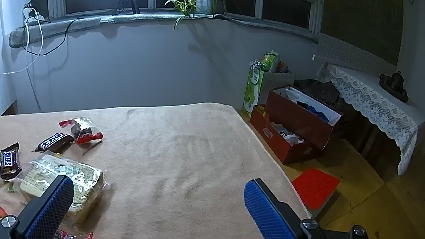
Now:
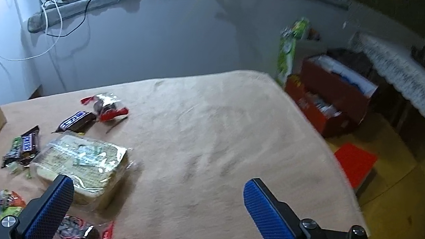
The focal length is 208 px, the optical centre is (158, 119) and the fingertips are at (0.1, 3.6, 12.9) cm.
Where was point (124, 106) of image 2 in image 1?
[99, 131]
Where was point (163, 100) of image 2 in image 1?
[135, 128]
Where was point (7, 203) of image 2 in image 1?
out of view
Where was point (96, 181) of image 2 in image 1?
[76, 198]
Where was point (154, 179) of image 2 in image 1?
[126, 198]
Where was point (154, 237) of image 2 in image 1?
out of view
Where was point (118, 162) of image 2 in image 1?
[95, 182]
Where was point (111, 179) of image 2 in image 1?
[89, 197]
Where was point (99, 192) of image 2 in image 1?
[79, 208]
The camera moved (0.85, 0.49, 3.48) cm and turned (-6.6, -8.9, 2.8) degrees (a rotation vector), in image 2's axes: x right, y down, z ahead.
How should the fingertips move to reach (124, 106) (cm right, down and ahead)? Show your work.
Match in image 1: (99, 131)
Lens distortion: too large to triangulate
Depth ≈ 34.0 cm
Right of the camera = (x - centre x) · depth / focal length = (124 - 158) · 34.0 / 208 = -5.6 cm
Down from the camera = (y - centre y) · depth / focal length = (106 - 119) · 34.0 / 208 = -2.1 cm
From the fingertips = (right, down, depth) - fingertips = (-5.6, -2.1, 34.0) - (0.1, 3.6, 12.9) = (-5.7, -5.7, 21.1) cm
Between the fingers? no
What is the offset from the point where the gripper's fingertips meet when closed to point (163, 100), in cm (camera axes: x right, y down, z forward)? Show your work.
Match in image 1: (135, 128)
Lens distortion: small
Without the rotation = (135, 128) rotated by (6.6, 8.9, -2.8) degrees = (167, 104)
Parallax in x = 167 - 163 = 4 px, too small to triangulate
Depth ≈ 37.3 cm
Right of the camera = (x - centre x) · depth / focal length = (163 - 158) · 37.3 / 208 = 0.9 cm
Down from the camera = (y - centre y) · depth / focal length = (100 - 119) · 37.3 / 208 = -3.4 cm
From the fingertips = (right, down, depth) - fingertips = (0.9, -3.4, 37.3) - (0.1, 3.6, 12.9) = (0.8, -7.0, 24.4) cm
Between the fingers? no
